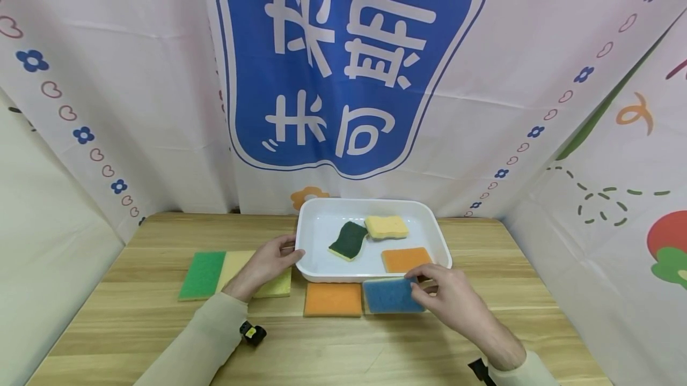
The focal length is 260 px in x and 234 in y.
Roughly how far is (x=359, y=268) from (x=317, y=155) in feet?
1.01

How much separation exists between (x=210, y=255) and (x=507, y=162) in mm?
758

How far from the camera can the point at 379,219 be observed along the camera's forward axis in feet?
2.26

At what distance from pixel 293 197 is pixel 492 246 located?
567mm

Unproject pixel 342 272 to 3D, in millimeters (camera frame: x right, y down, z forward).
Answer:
(-21, 200, 589)

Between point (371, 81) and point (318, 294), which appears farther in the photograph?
point (318, 294)

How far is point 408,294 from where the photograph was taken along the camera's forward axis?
0.47 meters

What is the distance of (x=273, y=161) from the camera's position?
1.855ft

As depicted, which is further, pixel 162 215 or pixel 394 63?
pixel 162 215

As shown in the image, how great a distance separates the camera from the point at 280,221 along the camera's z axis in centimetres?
70.3

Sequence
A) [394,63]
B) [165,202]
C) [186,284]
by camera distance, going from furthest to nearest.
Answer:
[165,202]
[186,284]
[394,63]

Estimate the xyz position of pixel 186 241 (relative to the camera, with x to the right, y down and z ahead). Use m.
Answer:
(-0.396, 0.128, 0.619)

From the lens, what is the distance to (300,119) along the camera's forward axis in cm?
50.4

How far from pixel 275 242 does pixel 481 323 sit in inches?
15.10

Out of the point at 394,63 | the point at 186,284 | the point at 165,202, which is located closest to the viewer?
the point at 394,63

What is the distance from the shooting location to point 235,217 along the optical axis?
700mm

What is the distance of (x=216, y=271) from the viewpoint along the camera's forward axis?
1.830 feet

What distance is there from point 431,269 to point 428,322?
0.19 m

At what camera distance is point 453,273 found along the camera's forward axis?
16.41 inches

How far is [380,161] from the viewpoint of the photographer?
61.3cm

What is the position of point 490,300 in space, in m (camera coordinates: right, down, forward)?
(0.320, 0.273, 0.596)

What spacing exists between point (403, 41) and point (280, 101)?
0.23 m
